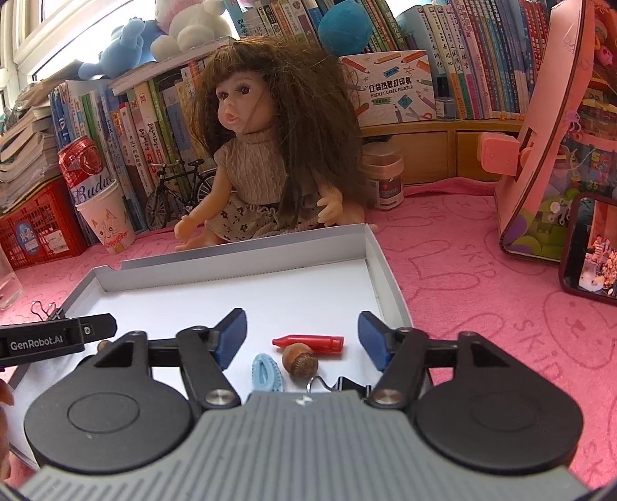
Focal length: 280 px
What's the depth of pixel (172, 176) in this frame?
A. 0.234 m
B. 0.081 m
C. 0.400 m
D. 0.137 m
C. 0.400 m
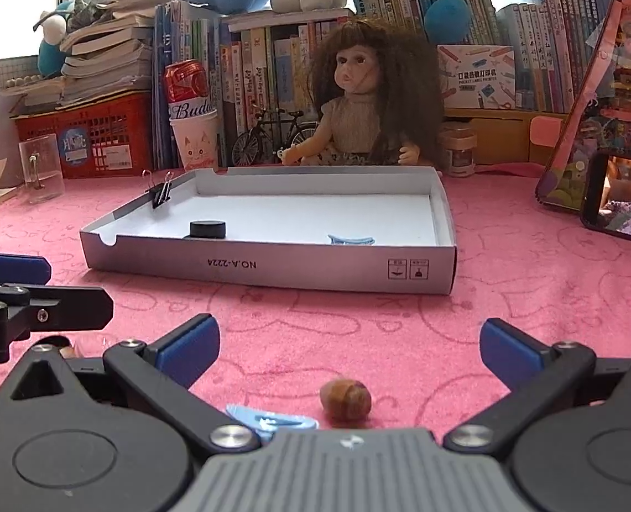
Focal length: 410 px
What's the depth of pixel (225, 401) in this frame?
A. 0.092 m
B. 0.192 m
B. 0.192 m
